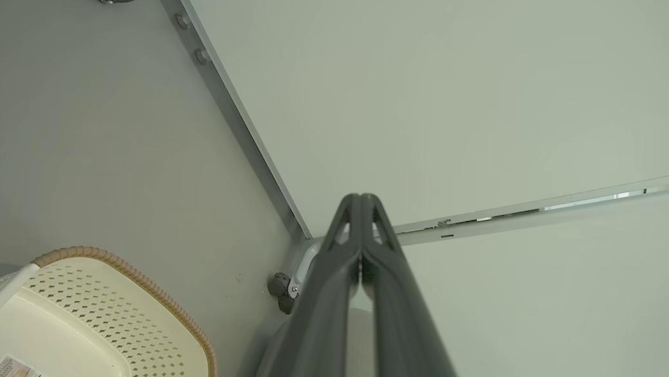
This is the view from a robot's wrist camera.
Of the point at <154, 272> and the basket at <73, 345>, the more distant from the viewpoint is the point at <154, 272>.
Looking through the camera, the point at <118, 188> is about 54.5 centimetres away.
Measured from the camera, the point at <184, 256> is 63.9 centimetres away.
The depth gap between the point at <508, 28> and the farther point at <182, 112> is 11.9 centimetres.
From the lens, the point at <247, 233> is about 83.4 centimetres away.
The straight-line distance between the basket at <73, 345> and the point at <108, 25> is 53.5 centimetres.
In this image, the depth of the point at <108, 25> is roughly 58.2 centimetres.
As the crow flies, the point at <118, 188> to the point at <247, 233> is 34.1 centimetres.
